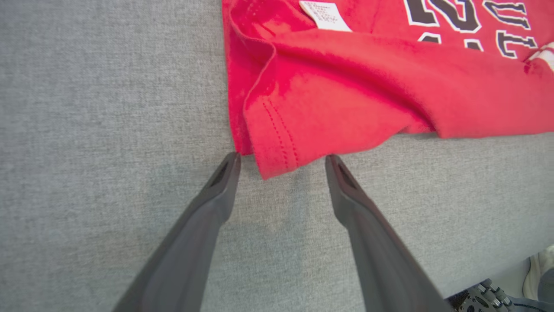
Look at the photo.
Distance, pixel (415, 190) to pixel (262, 139)?
A) 7.6 inches
B) 4.7 inches
C) 12.2 inches
D) 2.9 inches
B) 4.7 inches
How much distance separates the camera from pixel (489, 50)?
A) 6.4 inches
B) 3.1 inches
A) 6.4 inches
Checking: how far is pixel (391, 51) from my camera right now?
A) 5.2 inches
B) 2.9 inches
A) 5.2 inches
